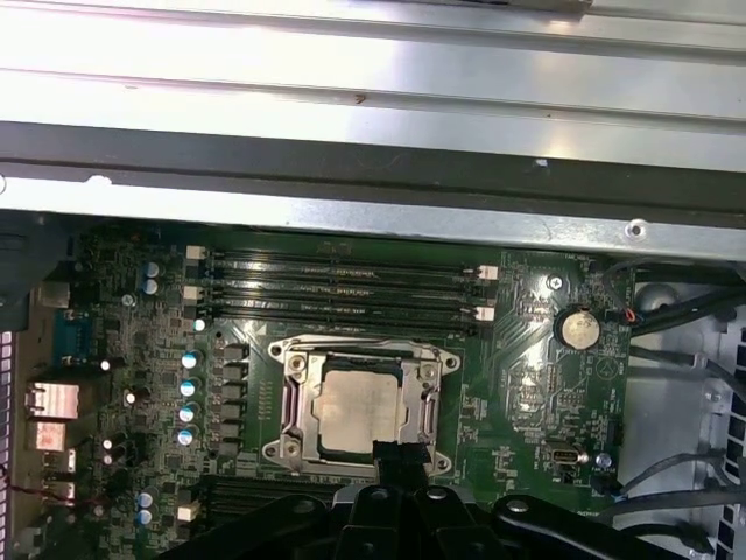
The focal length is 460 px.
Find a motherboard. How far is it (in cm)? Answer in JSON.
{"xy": [231, 368], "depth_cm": 24.7}
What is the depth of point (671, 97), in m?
0.269
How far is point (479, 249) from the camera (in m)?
0.248
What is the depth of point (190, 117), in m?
0.274
